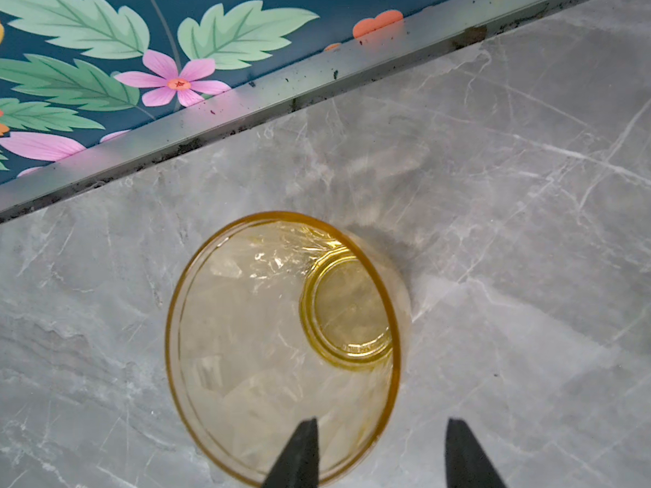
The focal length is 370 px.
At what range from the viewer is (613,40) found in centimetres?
16.0

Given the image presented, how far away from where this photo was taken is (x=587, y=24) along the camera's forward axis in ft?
0.54

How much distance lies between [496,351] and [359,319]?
0.241ft

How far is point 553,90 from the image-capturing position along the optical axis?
170mm

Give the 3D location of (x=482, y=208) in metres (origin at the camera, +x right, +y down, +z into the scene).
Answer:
(0.083, -0.017, 0.183)

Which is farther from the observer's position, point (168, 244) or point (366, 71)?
point (168, 244)

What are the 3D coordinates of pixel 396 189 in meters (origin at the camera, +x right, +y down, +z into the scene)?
(0.041, -0.029, 0.201)

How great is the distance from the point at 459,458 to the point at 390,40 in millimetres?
217

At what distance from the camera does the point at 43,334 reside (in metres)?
0.30

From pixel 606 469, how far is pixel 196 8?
0.958ft

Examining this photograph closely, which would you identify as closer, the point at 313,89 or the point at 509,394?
the point at 509,394

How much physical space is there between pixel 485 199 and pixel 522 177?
0.069ft

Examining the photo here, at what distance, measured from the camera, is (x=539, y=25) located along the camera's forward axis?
0.568 ft

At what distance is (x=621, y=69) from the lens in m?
0.16

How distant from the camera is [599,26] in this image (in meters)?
0.16

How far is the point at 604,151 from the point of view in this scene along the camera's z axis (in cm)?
16.2

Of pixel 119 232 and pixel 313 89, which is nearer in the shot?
pixel 313 89
